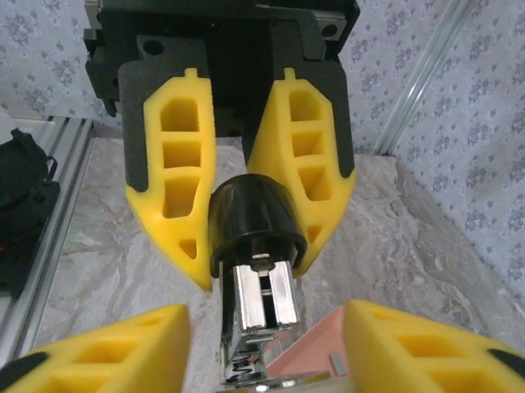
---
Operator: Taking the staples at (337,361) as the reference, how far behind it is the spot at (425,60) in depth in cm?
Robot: 33.8 centimetres.
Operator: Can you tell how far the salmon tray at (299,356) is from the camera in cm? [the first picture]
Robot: 38.6 centimetres.
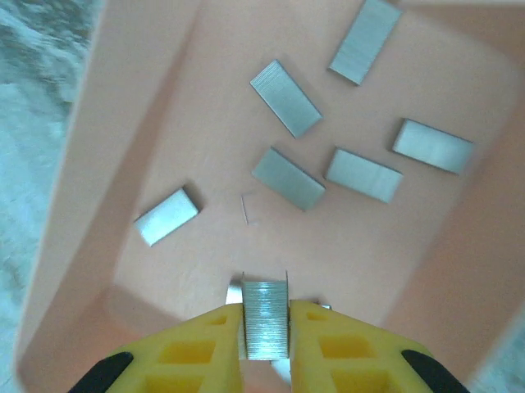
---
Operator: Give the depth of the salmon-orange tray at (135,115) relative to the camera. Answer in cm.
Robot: 10.9 centimetres.
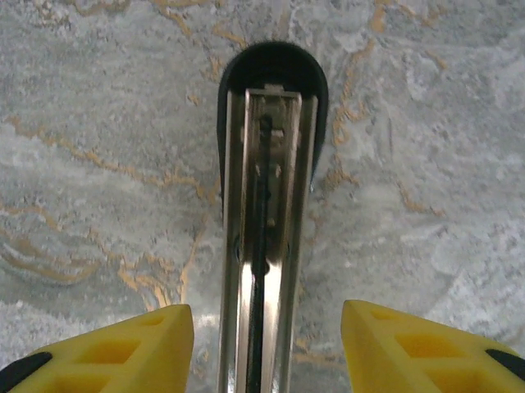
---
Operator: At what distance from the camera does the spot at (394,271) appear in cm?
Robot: 11.8 centimetres.
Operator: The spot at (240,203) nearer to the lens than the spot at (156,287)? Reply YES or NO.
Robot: YES.
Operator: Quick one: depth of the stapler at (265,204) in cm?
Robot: 8.7 centimetres.
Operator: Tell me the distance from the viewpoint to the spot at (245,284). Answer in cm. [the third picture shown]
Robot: 9.5 centimetres.
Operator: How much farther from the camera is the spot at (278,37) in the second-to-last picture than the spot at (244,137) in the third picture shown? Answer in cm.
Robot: 3.2 centimetres.
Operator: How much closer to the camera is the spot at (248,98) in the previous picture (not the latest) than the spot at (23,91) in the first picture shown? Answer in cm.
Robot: 48.7 centimetres.
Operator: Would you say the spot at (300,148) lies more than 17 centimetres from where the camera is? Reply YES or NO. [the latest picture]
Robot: NO.
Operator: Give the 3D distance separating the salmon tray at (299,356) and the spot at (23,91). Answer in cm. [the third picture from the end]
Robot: 67.7 centimetres.
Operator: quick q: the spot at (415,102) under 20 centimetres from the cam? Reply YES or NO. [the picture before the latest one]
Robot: YES.
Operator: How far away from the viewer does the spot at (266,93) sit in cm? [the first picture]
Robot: 10.9 centimetres.
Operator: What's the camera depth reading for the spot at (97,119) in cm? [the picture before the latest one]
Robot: 9.3 centimetres.
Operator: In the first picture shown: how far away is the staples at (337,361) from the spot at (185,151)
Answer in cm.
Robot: 37.9 centimetres.
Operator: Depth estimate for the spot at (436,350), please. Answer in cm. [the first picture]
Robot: 7.1 centimetres.
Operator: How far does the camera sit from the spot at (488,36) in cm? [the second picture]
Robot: 10.5 centimetres.
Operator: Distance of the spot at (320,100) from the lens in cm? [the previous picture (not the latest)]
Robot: 11.7 centimetres.
